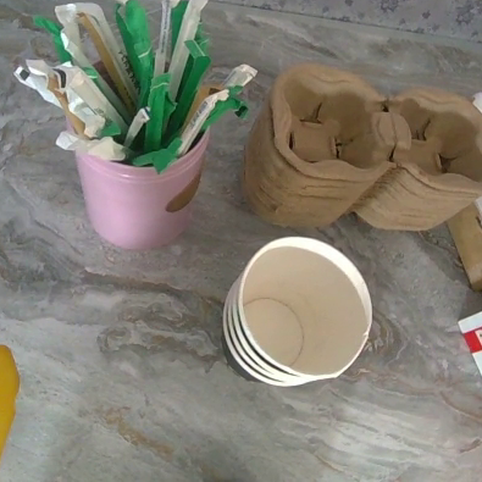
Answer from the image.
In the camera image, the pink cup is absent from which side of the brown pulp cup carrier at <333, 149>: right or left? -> right
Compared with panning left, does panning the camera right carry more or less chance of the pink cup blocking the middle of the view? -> less
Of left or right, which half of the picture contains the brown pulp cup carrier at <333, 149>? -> right
